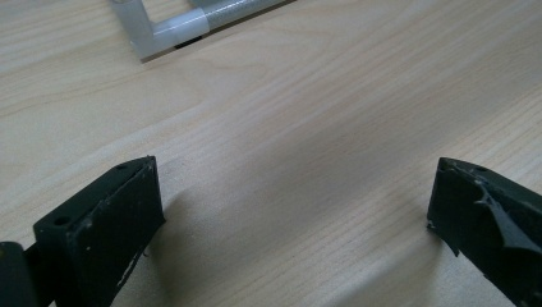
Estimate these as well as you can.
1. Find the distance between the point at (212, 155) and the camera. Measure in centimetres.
~11.2 centimetres.
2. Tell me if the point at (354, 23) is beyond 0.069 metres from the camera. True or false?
True.
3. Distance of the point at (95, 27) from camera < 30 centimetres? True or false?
True.
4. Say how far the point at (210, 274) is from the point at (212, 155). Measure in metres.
~0.044 metres.
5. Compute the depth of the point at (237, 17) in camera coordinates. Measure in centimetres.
~14.0 centimetres.
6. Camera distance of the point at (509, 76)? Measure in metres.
~0.129 metres.
